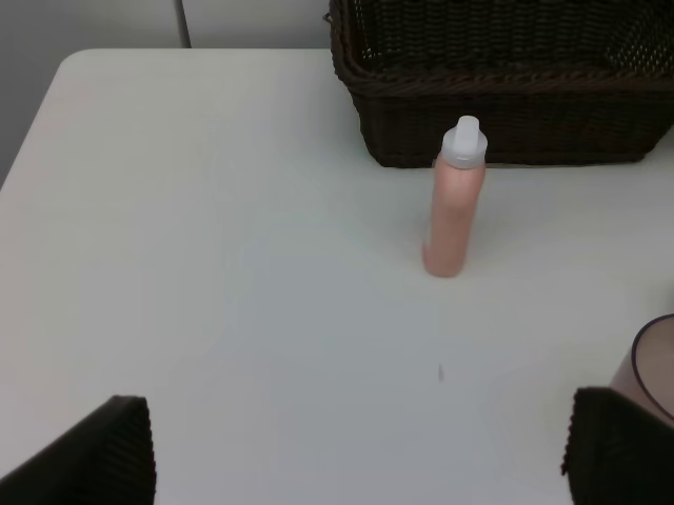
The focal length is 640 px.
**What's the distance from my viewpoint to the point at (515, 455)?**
The camera is 378 mm from the point at (515, 455).

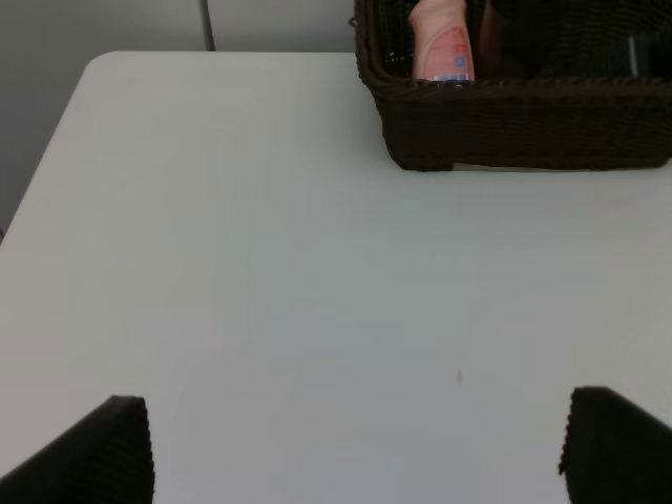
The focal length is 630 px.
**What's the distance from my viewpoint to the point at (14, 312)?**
The camera is 450 mm from the point at (14, 312).

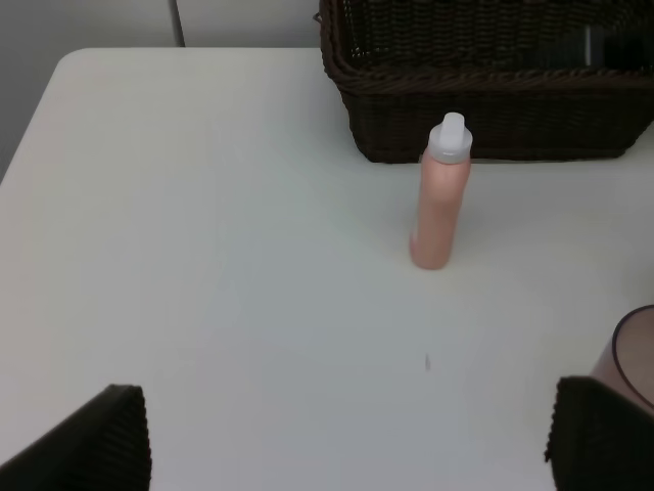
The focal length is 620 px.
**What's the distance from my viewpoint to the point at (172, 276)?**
The camera is 461 mm from the point at (172, 276).

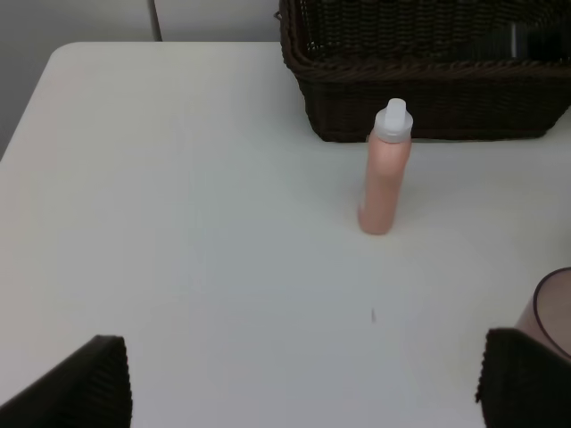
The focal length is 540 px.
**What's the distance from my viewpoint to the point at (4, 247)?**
The camera is 456 mm from the point at (4, 247).

